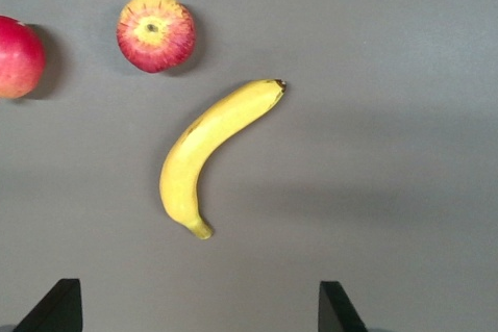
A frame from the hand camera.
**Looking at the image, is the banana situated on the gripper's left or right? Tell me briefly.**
Going by the photo, right.

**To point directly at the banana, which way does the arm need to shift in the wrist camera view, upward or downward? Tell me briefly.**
Up from the camera's view.

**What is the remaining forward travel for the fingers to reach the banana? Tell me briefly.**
It's 9.7 inches.

